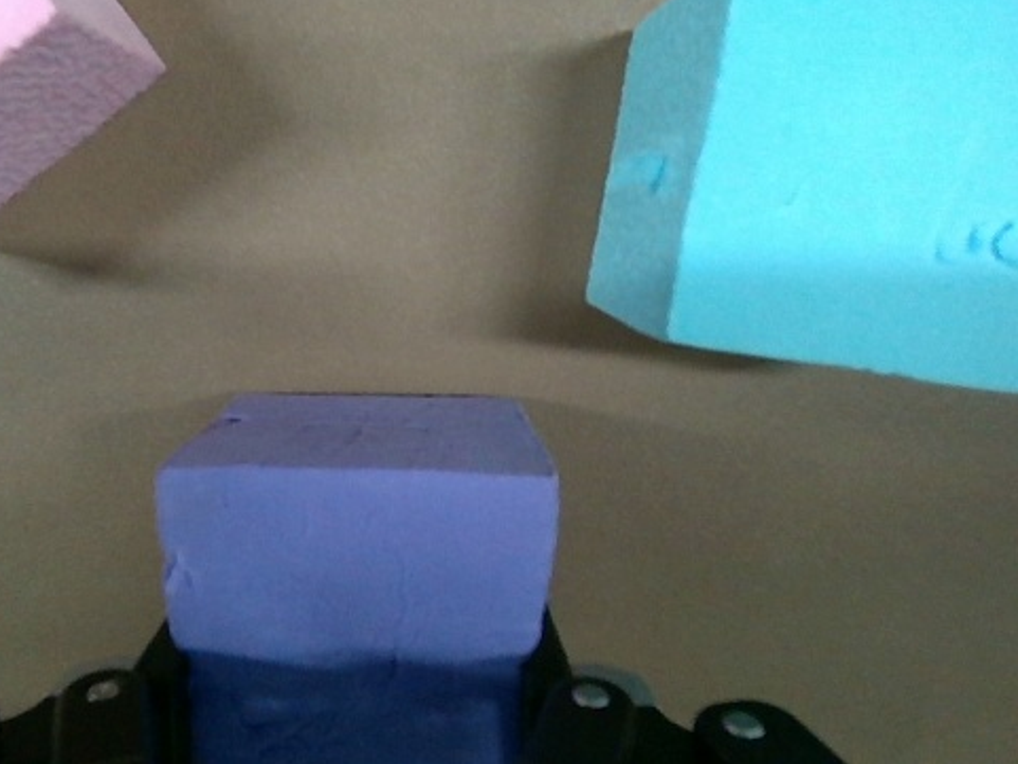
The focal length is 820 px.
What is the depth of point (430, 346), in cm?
18.1
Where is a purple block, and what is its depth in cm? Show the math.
Pixel: (360, 542)
Edges: (168, 614), (540, 614)
Size in pixels = 540 − 168 = 372 px
Real size ≈ 5.6 cm
Depth = focal length × real size / size in pixels = 820 × 5.6 / 372 = 12.3 cm
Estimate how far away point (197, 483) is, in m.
0.119
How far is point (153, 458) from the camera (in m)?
0.185
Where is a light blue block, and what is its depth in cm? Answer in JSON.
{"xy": [849, 168], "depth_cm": 11.8}
